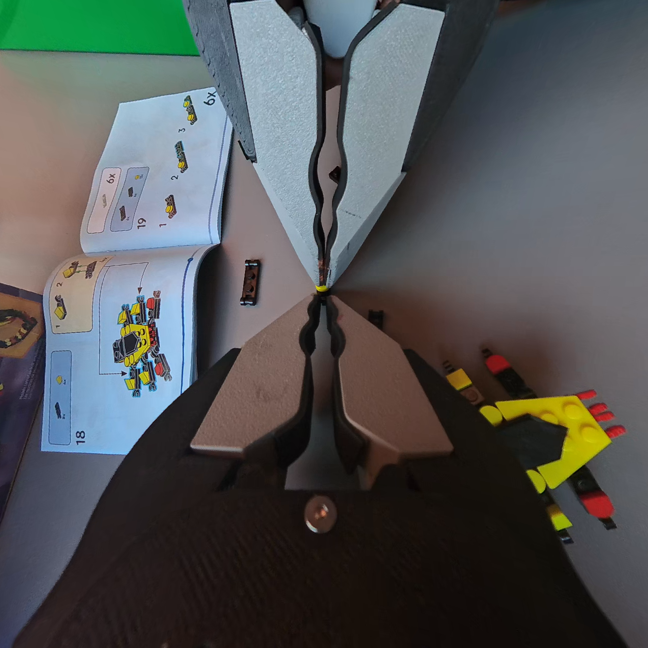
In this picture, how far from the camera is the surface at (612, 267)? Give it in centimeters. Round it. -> It's about 14 cm away.
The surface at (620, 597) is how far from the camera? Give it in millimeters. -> It's roughly 107 mm from the lens.
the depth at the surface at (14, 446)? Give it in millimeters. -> The depth is 158 mm.
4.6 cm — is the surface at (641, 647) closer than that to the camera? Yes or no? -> No
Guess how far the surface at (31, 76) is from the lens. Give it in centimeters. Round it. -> It's roughly 25 cm from the lens.
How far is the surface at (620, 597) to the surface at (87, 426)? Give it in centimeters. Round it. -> Just about 26 cm.
